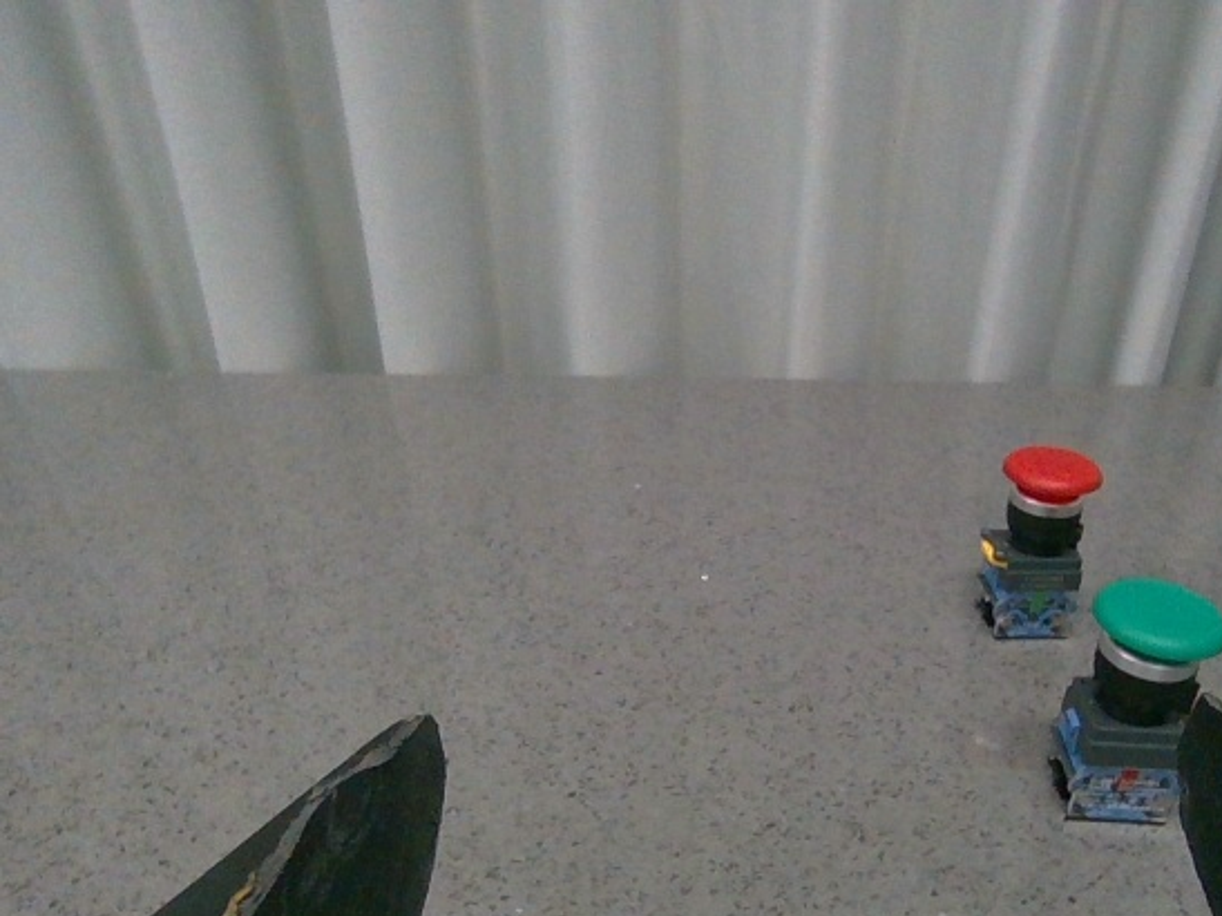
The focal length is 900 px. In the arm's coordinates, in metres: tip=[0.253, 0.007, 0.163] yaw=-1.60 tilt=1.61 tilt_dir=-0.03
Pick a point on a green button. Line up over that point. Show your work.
Green button: at (1140, 700)
Where the gripper would land: below the picture
Error right in the picture ~ 0.123 m
Error up in the picture ~ 0.137 m
Picture right, in the arm's axes = (cos(yaw), sin(yaw)) = (cos(-1.60), sin(-1.60)) = (-0.029, -1.000)
Picture up, in the arm's axes = (-sin(yaw), cos(yaw)) = (1.000, -0.029)
Move = error right * picture right + error up * picture up = 0.123 * (-0.029, -1.000) + 0.137 * (1.000, -0.029) = (0.133, -0.127) m
Goal = tip + move = (0.253, 0.007) + (0.133, -0.127) = (0.386, -0.120) m
Distance to move = sqrt(0.133**2 + (-0.127)**2) = 0.184 m
Lined up already (within 0.02 m)? 0.184 >= 0.02, so no
